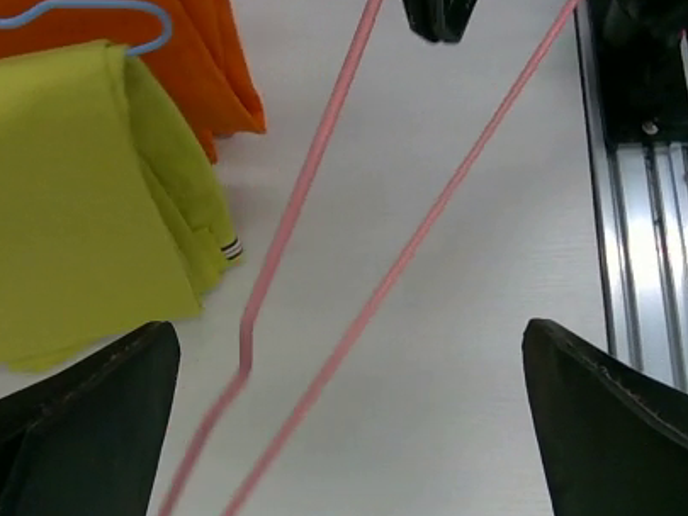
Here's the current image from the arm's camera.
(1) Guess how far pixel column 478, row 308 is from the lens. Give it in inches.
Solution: 20.7 inches.
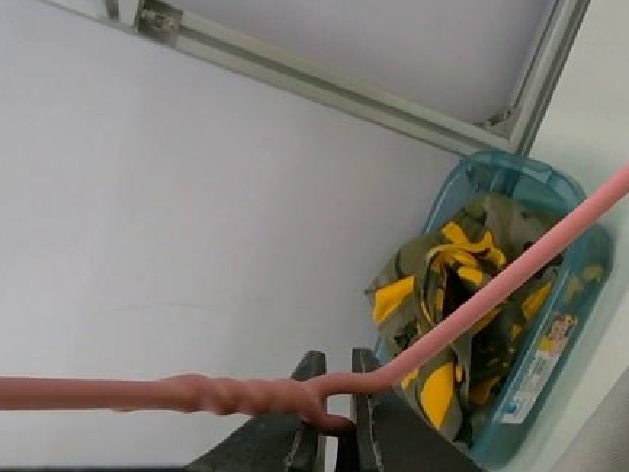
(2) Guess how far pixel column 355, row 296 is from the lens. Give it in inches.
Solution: 29.7 inches.
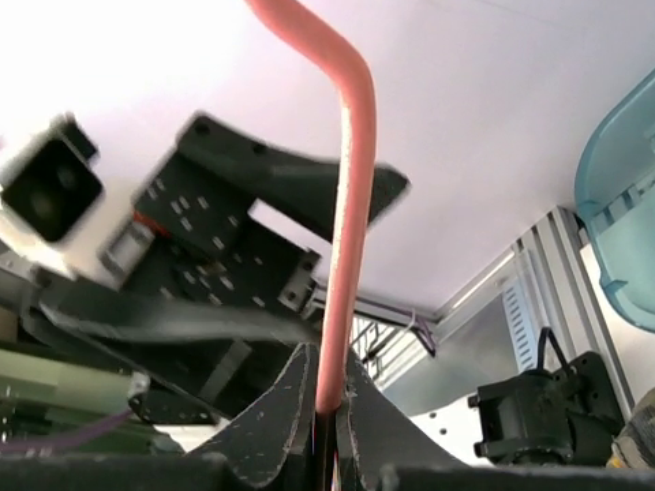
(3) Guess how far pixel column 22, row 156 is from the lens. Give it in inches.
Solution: 9.1 inches.
